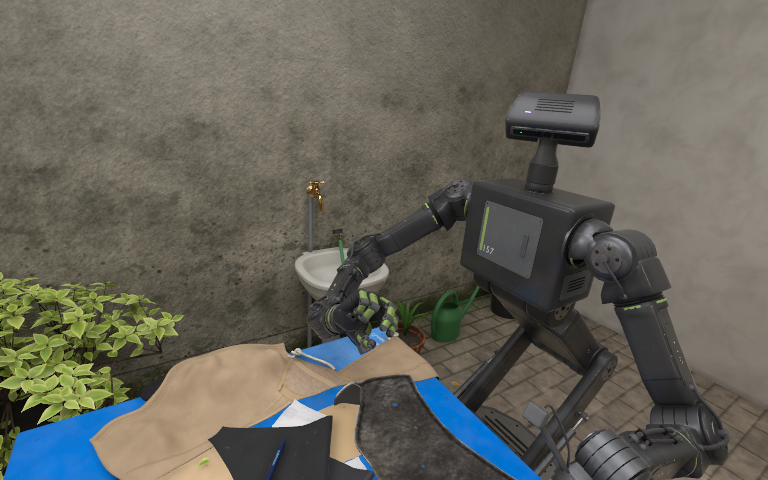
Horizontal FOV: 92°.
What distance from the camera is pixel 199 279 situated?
1.629 meters

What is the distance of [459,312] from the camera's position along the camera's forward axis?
221.3 cm

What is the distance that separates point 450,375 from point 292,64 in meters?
1.649

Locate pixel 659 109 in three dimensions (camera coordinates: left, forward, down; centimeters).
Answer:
(-155.1, 210.4, -73.5)

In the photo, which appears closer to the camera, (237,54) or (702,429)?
(702,429)

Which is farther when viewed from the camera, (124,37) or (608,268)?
(124,37)

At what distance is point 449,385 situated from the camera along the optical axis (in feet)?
6.139

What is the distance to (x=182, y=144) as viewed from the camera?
142.5cm

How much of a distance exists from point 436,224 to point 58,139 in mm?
1265

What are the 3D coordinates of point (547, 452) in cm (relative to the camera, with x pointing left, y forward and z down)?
(-46.3, 105.9, 60.2)

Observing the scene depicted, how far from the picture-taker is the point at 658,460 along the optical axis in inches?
18.75

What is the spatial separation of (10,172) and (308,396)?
4.079 ft

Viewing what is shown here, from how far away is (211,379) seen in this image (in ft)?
2.466

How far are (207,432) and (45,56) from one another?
1259 millimetres

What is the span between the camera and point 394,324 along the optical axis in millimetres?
647

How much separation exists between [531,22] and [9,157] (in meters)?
2.471

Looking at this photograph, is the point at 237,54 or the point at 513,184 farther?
the point at 237,54

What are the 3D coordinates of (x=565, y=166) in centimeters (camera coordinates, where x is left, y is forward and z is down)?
(-126.8, 261.1, -51.3)

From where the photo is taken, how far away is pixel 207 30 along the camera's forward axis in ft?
4.424

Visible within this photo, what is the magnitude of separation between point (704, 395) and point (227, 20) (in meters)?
2.824

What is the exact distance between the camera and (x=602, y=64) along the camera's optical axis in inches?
91.55

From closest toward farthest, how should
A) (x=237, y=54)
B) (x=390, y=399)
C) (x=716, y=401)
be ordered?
(x=390, y=399) → (x=237, y=54) → (x=716, y=401)

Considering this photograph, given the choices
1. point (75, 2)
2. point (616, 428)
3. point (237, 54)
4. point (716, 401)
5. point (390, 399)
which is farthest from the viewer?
point (716, 401)
